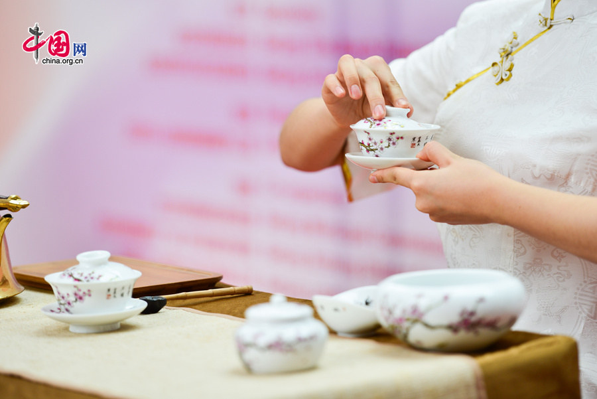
* **the white saucer seen at (95, 318) z distance from camera:** 41 in
* **measured depth of the wooden tray:** 49 in
* **d_depth(the spot at pixel (536, 168), the spot at pixel (473, 301)):** 14 in
* **distance from camera to the spot at pixel (461, 278):** 37 in
* **estimated depth of the spot at pixel (464, 239):** 54 in
* **range the wooden tray seen at (142, 286) to the white saucer seen at (95, 318):** 8 in
* **the spot at pixel (536, 168)–the spot at pixel (461, 278) distance:** 14 in
